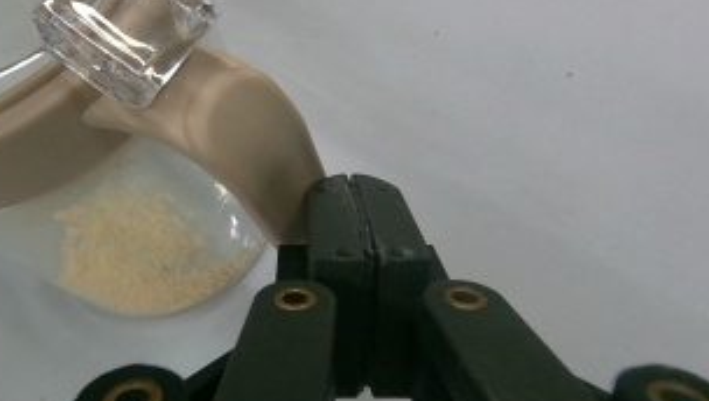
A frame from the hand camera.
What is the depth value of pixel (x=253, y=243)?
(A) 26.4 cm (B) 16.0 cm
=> (B)
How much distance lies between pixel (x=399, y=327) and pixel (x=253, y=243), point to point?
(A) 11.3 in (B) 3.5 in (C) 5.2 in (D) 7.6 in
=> (B)
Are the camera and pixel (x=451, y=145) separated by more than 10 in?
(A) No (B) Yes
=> (A)
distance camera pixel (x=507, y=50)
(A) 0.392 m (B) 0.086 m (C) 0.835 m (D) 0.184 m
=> (D)
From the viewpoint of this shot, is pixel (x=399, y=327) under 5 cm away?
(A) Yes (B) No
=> (B)
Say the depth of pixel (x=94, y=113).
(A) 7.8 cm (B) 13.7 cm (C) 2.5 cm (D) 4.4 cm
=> (A)
